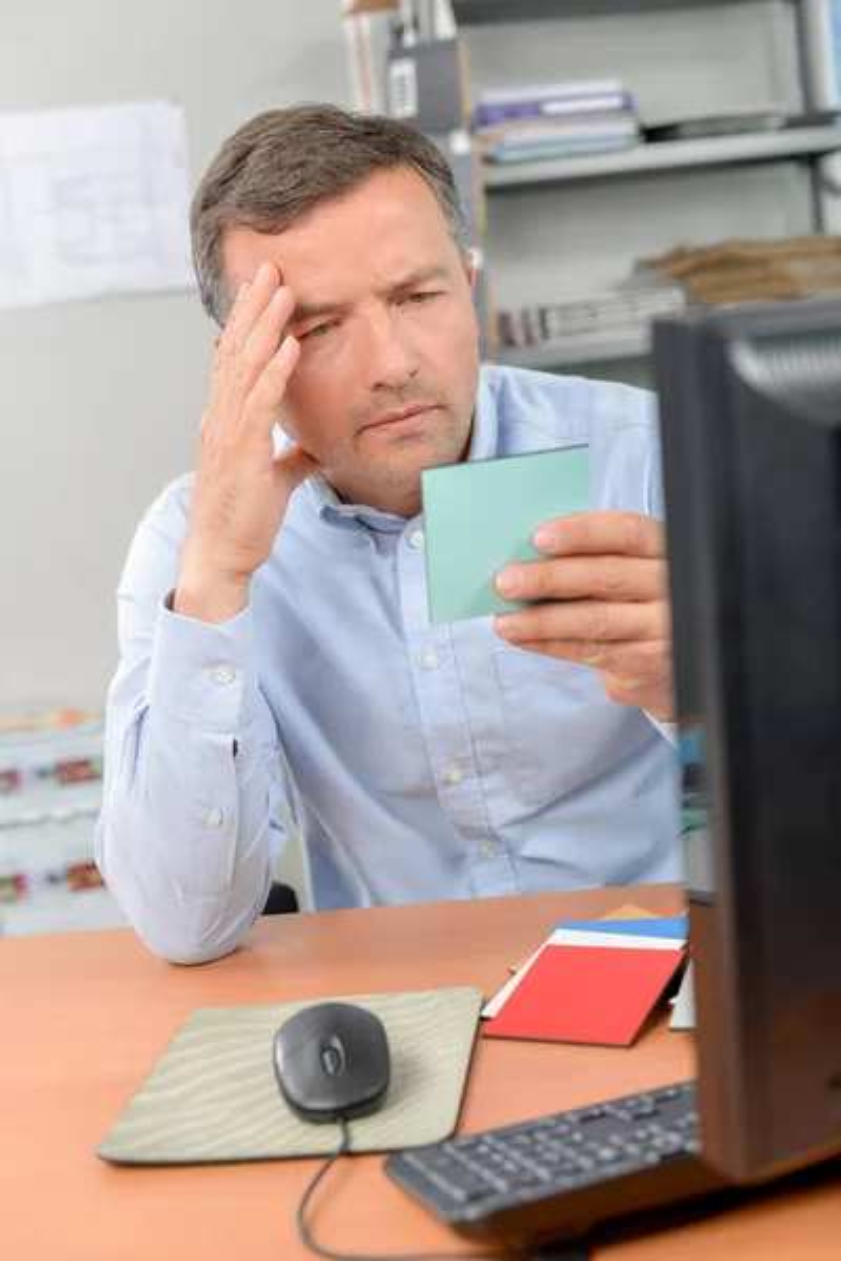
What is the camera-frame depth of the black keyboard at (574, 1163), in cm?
75.3
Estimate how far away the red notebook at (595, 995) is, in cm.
103.9
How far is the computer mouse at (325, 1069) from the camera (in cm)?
90.3
